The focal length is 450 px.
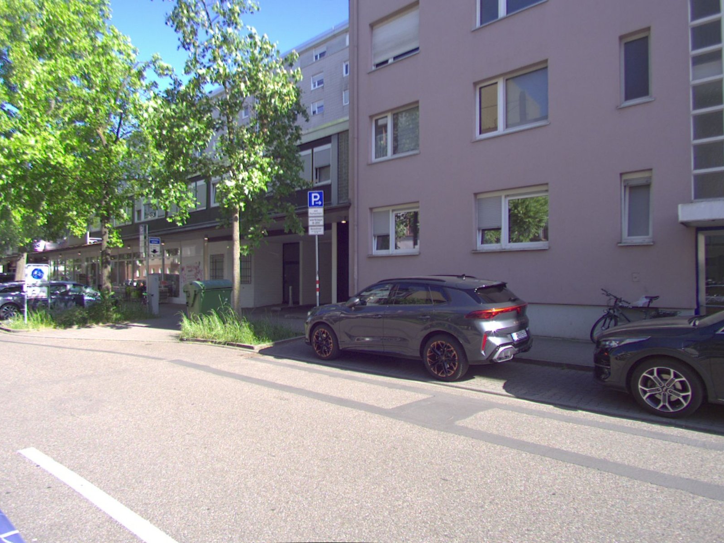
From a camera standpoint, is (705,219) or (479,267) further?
(479,267)

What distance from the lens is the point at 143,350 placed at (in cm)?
1049

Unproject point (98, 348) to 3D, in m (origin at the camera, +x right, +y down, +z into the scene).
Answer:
(-6.49, 1.85, 10.69)

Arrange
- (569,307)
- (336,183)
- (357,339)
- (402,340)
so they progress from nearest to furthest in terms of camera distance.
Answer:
(402,340) < (357,339) < (569,307) < (336,183)

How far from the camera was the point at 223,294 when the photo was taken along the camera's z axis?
13.6 metres

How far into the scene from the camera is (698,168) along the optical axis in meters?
8.95

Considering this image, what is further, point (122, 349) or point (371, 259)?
point (371, 259)

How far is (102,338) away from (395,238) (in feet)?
29.3

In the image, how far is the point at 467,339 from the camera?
6892mm

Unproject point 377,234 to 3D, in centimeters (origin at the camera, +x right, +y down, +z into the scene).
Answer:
(44, -108, 1371)

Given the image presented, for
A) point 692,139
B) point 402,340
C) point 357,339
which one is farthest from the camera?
point 692,139

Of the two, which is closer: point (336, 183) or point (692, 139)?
point (692, 139)

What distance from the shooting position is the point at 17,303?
57.9 ft

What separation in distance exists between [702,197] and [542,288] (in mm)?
3263

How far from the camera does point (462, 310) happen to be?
709cm

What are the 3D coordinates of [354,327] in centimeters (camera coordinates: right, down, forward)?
(-16, 102, 842)

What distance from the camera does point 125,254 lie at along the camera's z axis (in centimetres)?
2972

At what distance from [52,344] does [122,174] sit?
7053 millimetres

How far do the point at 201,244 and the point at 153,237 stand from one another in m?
2.40

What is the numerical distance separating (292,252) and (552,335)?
15.1 meters

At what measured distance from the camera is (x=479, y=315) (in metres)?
6.92

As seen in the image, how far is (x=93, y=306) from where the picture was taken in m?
15.4

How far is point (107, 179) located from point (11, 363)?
7.93 meters
